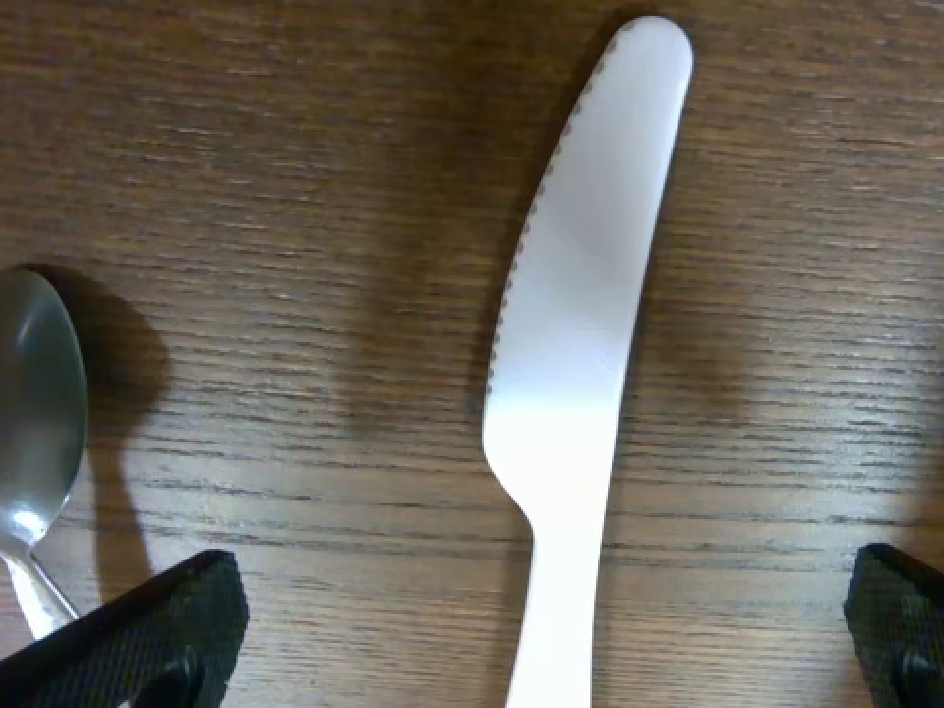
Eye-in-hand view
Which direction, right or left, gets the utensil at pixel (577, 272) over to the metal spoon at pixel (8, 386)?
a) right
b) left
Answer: b
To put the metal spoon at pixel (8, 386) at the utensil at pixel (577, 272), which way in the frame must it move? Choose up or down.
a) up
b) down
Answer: a
